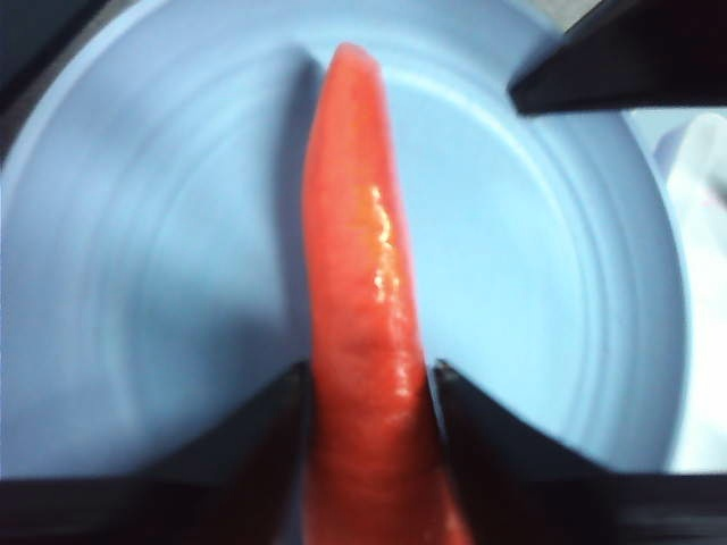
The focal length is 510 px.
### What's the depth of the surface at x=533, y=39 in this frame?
19cm.

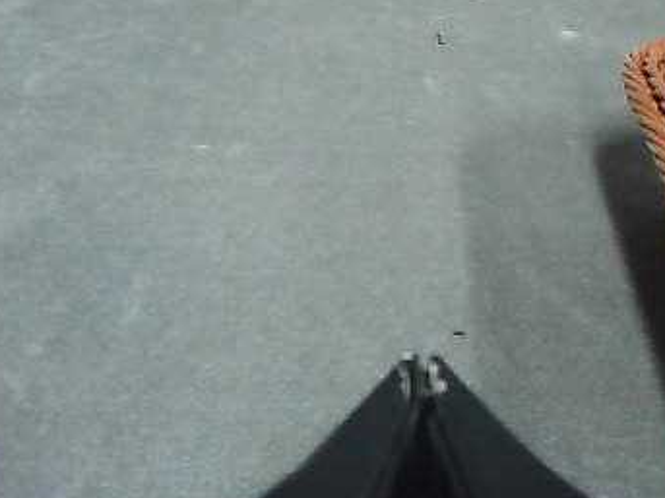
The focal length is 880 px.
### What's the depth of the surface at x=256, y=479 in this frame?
26cm.

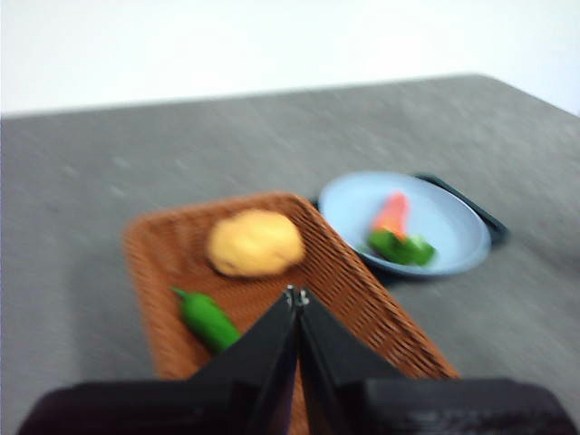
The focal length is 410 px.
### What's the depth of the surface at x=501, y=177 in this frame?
68cm.

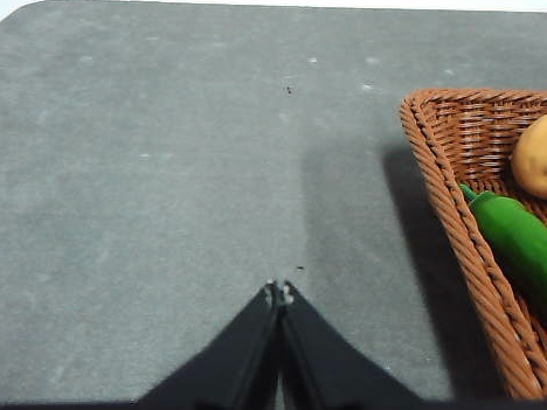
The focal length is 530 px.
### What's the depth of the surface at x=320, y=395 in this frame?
8cm.

